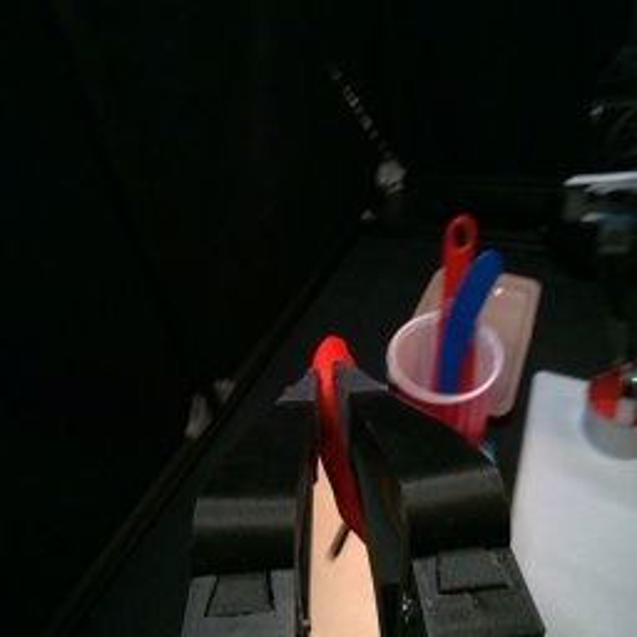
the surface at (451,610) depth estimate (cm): 6.4
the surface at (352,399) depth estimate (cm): 11.3
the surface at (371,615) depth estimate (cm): 37.7
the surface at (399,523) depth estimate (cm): 7.7
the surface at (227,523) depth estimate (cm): 7.0
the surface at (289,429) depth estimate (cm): 9.7
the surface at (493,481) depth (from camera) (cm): 7.3
